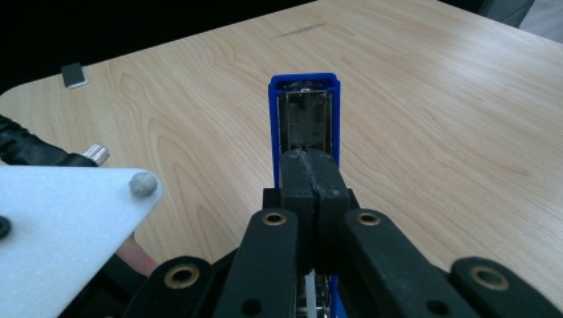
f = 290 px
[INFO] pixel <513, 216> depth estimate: 7.8 inches
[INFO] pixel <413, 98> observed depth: 11.3 inches
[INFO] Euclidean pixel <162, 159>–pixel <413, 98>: 9.6 inches
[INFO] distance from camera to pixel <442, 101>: 11.2 inches
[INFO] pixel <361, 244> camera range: 2.5 inches
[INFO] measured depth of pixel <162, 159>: 9.4 inches
